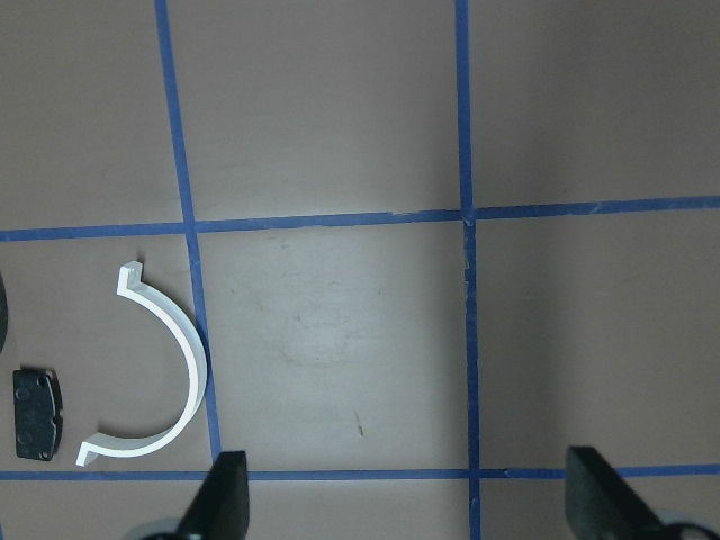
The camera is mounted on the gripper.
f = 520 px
Prompt: Would you say the spot at pixel (196,27) sits under 300 mm away from the camera?
A. No B. Yes
Response: A. No

Prompt: What's the camera depth reading for the spot at pixel (160,125)?
A. 672 mm B. 439 mm
Response: B. 439 mm

Prompt: how far the spot at pixel (196,27) from the spot at pixel (127,140)
A. 110 mm B. 62 mm
Response: A. 110 mm

Prompt: For this image, determine the depth of the spot at pixel (127,140).
A. 209 mm B. 444 mm C. 98 mm D. 46 mm
Response: B. 444 mm

Prompt: Tell me the distance from the viewpoint to the spot at pixel (248,180).
A. 829 mm B. 1551 mm C. 443 mm D. 237 mm
Response: C. 443 mm

